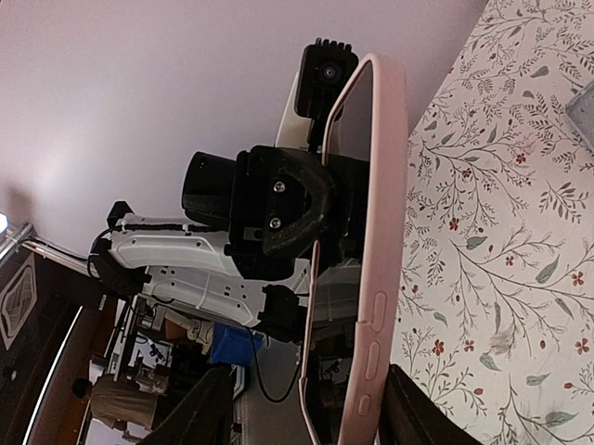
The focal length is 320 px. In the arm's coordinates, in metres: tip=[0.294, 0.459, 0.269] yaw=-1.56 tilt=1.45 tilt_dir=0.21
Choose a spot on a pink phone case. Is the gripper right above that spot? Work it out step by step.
Pink phone case: at (382, 252)
Spot straight below the gripper: (567, 394)
Gap right in the picture ≈ 0.044 m (measured parallel to the ground, though from here the point appears left of the landing spot)
Gap up in the picture ≈ 0.022 m
Picture right, in the arm's axes = (cos(yaw), sin(yaw)) = (cos(-1.56), sin(-1.56)) = (0.011, -1.000)
Picture up, in the arm's axes = (-sin(yaw), cos(yaw)) = (1.000, 0.011)
Move = gap right * picture right + gap up * picture up = 0.044 * (0.011, -1.000) + 0.022 * (1.000, 0.011) = (0.022, -0.044) m
New position = tip + move = (0.294, 0.459) + (0.022, -0.044) = (0.316, 0.415) m
Distance to move = sqrt(0.022^2 + (-0.044)^2) = 0.049 m
Lined up (within 0.02 m)? 0.049 >= 0.02, so no
